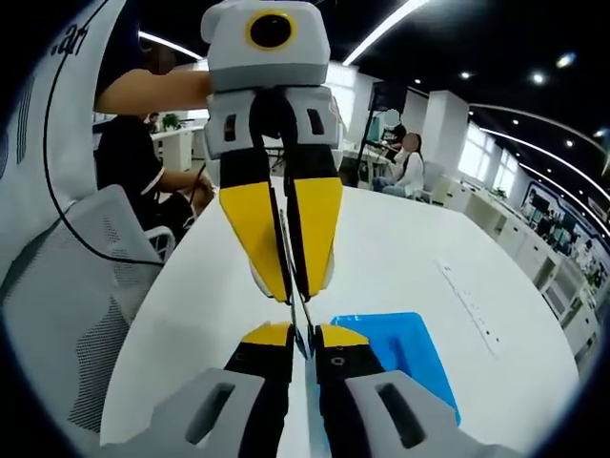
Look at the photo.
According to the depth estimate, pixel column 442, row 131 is 2973 mm from the camera.
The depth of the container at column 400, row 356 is 209 mm.
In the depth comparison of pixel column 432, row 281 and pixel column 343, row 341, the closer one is pixel column 343, row 341.
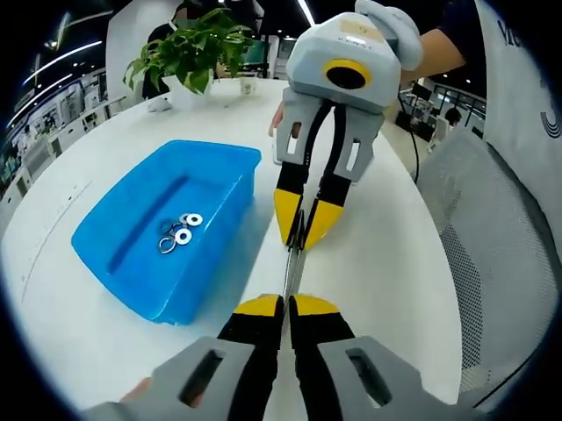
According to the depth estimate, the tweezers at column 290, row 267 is 145 mm from the camera.
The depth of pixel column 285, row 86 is 979 mm.
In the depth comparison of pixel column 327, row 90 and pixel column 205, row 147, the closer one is pixel column 327, row 90.
